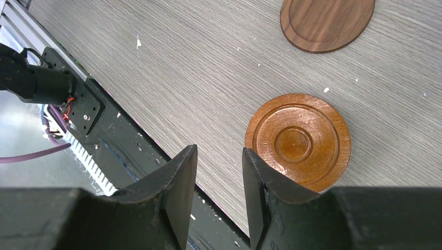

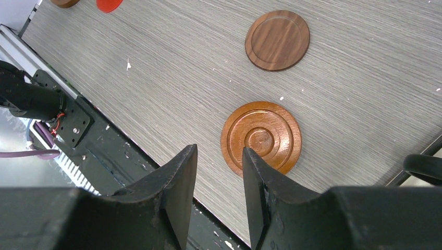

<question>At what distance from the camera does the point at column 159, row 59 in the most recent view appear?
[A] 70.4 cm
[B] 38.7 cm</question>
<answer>B</answer>
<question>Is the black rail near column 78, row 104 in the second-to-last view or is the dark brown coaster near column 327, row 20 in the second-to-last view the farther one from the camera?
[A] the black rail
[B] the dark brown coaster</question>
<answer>A</answer>
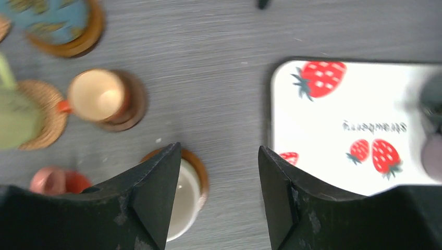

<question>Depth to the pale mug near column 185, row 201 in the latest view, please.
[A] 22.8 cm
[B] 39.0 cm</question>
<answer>A</answer>
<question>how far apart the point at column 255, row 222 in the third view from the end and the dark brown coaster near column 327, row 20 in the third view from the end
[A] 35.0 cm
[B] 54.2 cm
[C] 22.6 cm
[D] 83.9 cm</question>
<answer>C</answer>
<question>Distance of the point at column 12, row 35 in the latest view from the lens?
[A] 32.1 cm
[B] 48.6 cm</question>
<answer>A</answer>
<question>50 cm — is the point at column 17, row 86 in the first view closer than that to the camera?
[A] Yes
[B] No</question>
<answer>A</answer>
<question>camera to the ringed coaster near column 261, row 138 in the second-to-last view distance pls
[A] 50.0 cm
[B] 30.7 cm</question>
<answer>B</answer>
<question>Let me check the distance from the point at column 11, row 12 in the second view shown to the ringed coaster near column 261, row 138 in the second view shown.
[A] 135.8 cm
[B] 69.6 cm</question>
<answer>B</answer>
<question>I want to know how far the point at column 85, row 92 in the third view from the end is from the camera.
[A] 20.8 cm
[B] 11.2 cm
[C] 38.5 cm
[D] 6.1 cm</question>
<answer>C</answer>
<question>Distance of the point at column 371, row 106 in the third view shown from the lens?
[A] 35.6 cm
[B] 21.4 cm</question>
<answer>A</answer>
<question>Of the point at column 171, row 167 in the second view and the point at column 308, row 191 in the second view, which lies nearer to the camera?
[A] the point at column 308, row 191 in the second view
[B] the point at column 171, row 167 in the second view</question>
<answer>A</answer>
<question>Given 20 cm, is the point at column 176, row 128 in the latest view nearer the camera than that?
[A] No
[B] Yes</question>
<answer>A</answer>
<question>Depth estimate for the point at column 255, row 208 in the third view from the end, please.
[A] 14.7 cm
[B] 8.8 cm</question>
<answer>B</answer>
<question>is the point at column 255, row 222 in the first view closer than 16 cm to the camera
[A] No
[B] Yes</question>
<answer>B</answer>
